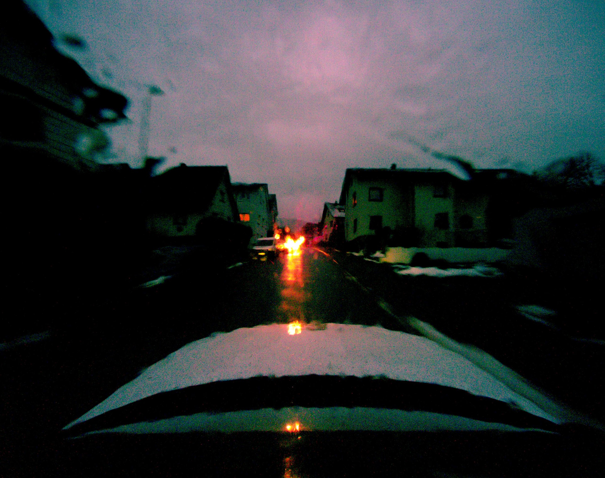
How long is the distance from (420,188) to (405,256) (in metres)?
10.3

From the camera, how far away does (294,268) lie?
12.1 m

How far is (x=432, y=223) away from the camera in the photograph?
20.2m

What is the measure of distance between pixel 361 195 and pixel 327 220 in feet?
114

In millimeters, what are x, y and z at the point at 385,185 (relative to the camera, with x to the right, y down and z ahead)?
(7711, -5000, 22129)

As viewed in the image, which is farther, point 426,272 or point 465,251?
point 465,251

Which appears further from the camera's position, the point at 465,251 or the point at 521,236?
the point at 465,251

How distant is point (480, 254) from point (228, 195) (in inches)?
850

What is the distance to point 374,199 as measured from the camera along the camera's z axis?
2216 centimetres

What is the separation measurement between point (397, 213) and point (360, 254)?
19.0ft

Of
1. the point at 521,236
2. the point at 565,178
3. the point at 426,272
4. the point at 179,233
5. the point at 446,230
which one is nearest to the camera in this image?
the point at 426,272

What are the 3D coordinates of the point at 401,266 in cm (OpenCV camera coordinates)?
(469, 139, 1122)

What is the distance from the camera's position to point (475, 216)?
21.8 m

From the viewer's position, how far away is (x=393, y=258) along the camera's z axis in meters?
13.0

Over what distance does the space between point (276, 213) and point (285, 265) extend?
5573 cm

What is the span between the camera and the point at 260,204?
34260mm

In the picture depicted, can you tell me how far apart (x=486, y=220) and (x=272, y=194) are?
166 feet

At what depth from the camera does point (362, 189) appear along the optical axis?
22.2 m

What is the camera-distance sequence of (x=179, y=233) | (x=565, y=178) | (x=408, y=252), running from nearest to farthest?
1. (x=408, y=252)
2. (x=179, y=233)
3. (x=565, y=178)

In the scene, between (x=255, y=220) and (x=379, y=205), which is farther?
(x=255, y=220)

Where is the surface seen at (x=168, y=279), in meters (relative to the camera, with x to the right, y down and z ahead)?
(-3.03, 0.91, 4.94)

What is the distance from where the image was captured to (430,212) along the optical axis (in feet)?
66.5

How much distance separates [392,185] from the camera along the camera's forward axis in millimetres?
22097
